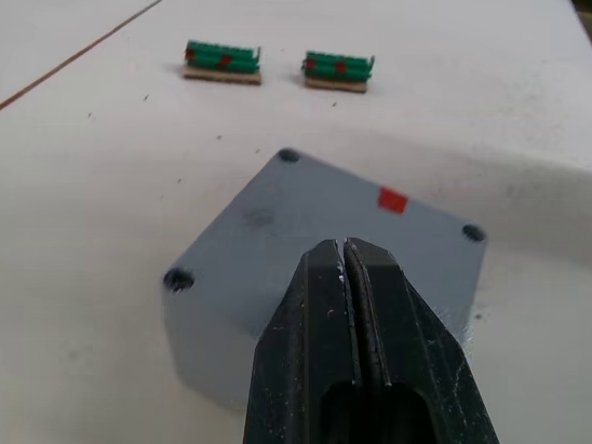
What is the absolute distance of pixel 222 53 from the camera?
0.27 meters

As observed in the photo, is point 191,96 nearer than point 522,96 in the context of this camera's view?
Yes

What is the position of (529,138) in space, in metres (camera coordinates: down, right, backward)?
(-0.058, 0.163, -0.290)

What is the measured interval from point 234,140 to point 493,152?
0.540 ft

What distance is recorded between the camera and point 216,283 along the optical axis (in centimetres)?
10.9

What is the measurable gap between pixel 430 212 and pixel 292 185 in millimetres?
45

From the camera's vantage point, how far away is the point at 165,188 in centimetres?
21.1

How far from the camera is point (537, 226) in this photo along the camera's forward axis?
22.7 centimetres

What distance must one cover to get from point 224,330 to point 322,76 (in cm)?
22.8

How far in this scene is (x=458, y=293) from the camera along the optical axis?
11.5cm

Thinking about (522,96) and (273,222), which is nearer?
(273,222)

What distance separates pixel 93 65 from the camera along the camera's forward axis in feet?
0.92

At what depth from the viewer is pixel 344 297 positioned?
0.232 ft

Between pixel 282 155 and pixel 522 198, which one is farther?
pixel 522 198

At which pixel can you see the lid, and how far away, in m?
[322,226], 0.127 m

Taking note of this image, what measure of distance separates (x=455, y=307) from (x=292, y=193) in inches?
2.35

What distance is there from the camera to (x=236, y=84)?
0.28 metres

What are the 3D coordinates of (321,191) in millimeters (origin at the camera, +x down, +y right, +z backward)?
(-10, 8, -140)
